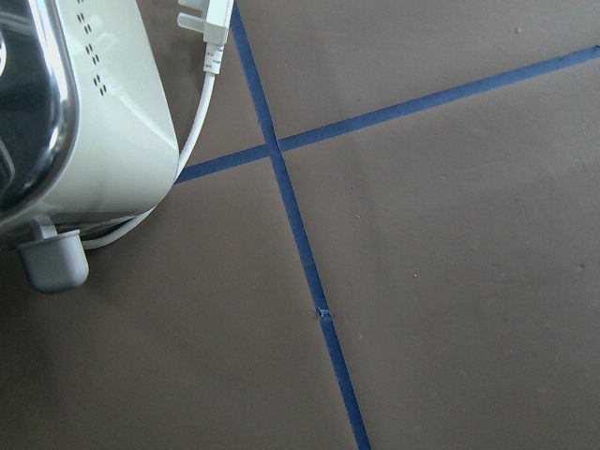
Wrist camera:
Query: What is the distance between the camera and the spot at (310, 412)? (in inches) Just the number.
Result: 13.4
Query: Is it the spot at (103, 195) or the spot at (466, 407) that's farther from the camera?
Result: spot at (466, 407)
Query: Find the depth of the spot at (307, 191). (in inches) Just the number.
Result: 13.2
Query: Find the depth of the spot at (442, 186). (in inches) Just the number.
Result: 13.3
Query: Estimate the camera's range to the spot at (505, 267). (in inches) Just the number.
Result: 13.4
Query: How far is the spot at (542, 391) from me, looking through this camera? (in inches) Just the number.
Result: 13.6
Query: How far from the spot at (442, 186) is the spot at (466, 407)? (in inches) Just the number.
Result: 6.9
